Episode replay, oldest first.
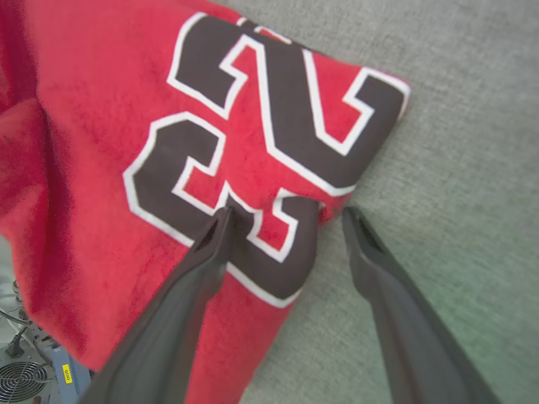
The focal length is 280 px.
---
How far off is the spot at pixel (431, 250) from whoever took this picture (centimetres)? 9.2
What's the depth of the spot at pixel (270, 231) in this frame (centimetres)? 10.2
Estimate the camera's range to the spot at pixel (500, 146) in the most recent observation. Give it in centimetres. 8.3
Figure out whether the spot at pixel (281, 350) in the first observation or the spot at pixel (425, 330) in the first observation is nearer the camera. spot at pixel (425, 330) in the first observation
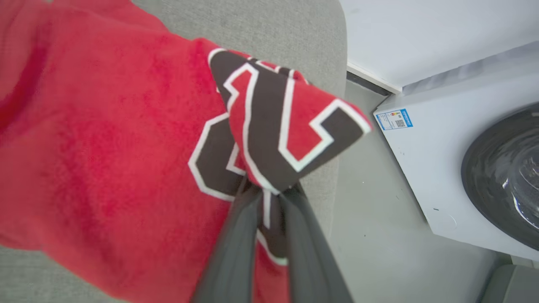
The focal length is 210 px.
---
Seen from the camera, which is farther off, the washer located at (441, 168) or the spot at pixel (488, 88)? washer located at (441, 168)
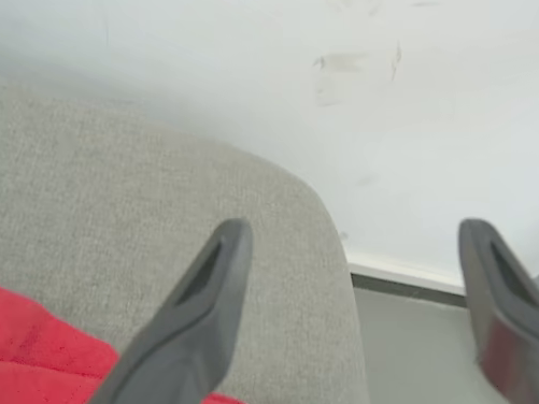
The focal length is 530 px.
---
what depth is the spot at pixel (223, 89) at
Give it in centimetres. 52.5
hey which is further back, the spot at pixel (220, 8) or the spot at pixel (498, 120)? spot at pixel (498, 120)
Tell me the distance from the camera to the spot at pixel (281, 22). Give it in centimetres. 47.0
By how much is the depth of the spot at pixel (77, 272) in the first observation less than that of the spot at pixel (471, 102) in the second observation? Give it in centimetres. 45.8
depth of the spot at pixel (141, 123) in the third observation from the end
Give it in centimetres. 12.5
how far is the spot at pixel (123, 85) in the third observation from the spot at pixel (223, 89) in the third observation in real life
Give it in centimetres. 9.3
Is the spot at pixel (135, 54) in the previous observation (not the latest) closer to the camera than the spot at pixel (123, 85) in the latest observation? yes
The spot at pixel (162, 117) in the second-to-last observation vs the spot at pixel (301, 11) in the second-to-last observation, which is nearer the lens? spot at pixel (162, 117) in the second-to-last observation
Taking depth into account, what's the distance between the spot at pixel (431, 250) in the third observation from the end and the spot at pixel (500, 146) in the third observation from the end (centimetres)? 4.0
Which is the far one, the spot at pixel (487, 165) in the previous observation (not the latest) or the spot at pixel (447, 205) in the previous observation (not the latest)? spot at pixel (447, 205) in the previous observation (not the latest)
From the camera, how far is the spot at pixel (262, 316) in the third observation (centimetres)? 32.1
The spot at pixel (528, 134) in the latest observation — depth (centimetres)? 57.3
